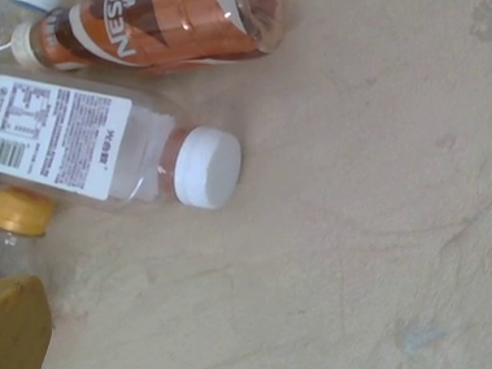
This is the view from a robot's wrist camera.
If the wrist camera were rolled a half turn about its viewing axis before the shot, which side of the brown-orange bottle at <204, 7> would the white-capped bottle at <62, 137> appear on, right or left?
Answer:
Right.
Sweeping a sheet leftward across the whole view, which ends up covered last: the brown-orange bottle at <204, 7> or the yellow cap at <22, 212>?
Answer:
The yellow cap.
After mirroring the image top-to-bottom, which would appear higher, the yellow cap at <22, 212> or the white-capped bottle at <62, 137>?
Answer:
The yellow cap.
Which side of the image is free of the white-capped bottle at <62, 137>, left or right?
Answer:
Right.
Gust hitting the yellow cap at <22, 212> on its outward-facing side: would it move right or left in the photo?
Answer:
Right.
